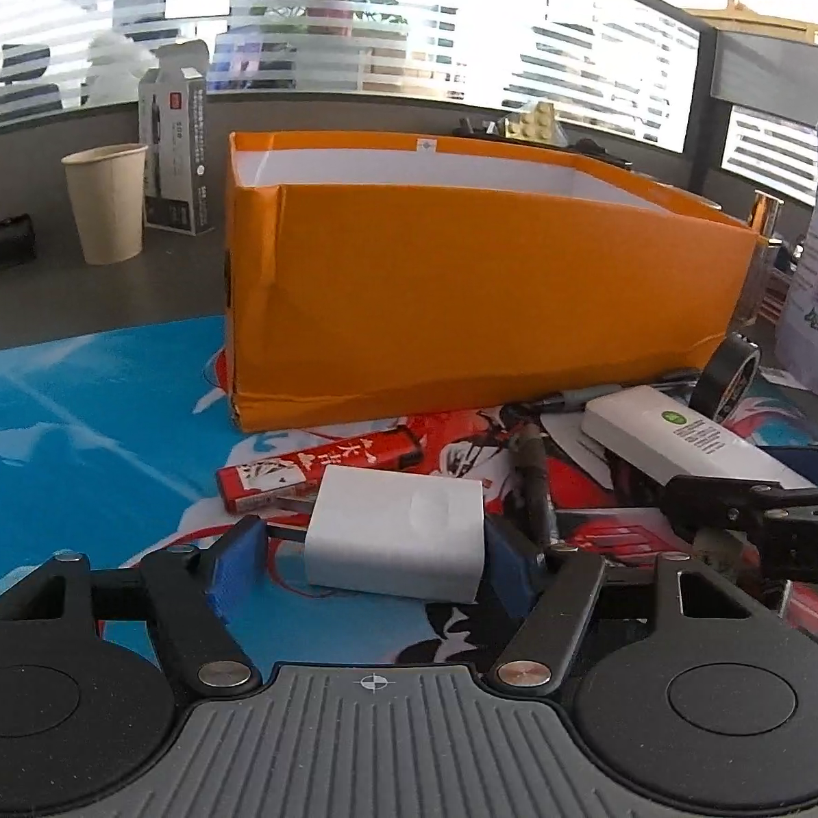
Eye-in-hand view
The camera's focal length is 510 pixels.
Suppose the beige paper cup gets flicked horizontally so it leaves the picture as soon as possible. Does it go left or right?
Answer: Left
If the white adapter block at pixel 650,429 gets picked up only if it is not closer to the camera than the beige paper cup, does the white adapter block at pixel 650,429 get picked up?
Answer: No
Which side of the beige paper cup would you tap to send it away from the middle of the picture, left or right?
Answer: Right
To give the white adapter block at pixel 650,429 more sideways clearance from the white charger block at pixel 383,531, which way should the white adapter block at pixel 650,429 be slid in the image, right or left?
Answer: Right
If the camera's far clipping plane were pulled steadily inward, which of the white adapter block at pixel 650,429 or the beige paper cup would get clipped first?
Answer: The beige paper cup
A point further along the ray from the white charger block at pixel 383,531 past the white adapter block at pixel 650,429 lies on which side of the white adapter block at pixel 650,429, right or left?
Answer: Right
